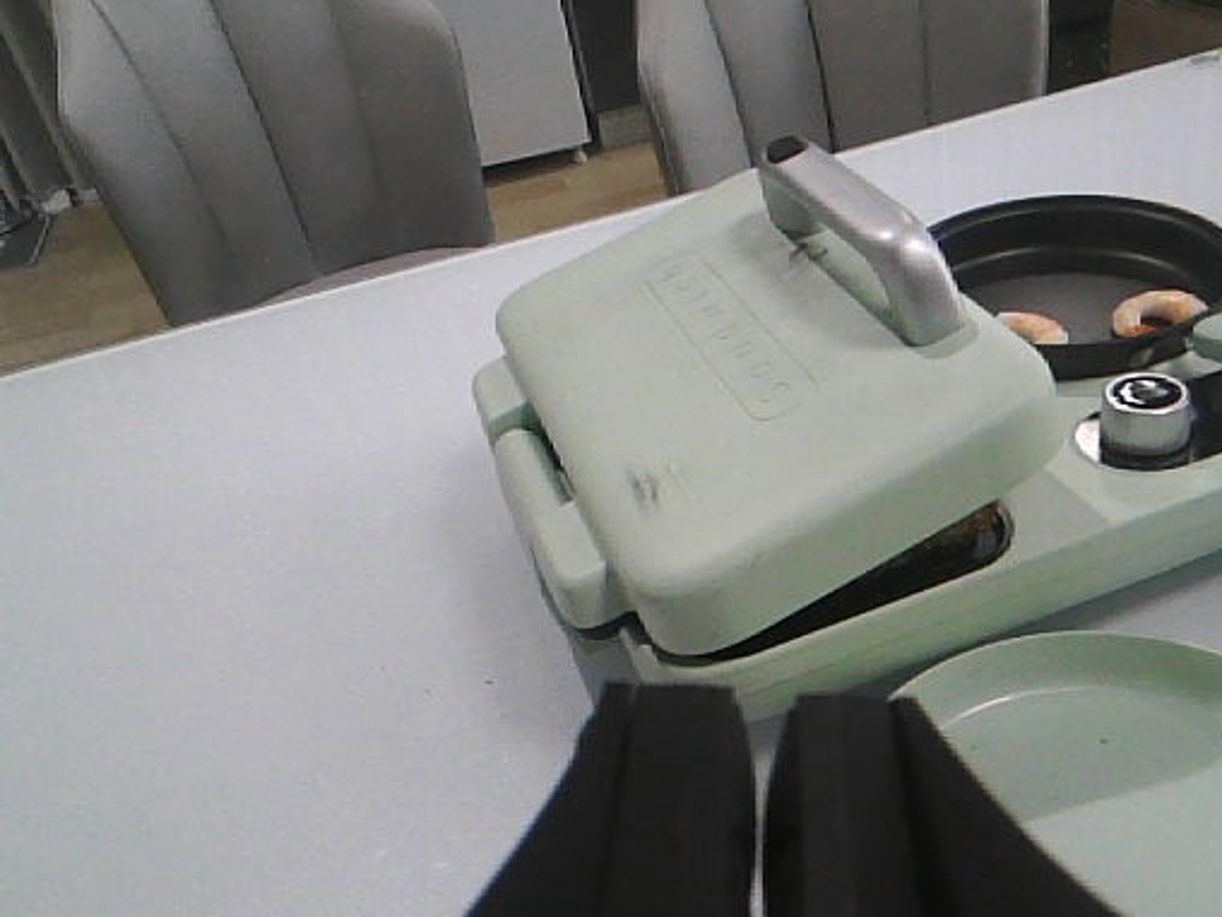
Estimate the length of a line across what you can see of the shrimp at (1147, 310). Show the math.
Physical size ≈ 4.1 cm
Edges: (1113, 322), (1195, 296)
Size in the image = √((1195 − 1113)² + (322 − 296)²) = 86 px
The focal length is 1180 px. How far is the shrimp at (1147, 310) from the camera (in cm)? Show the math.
Depth = focal length × physical size ÷ size in the image = 1180 × 4.1 ÷ 86 = 56.3 cm
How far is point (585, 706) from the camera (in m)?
0.471
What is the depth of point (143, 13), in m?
1.456
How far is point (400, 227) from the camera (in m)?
1.677
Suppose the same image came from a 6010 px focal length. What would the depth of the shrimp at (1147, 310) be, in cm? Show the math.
Depth = focal length × physical size ÷ size in the image = 6010 × 4.1 ÷ 86 = 286.5 cm
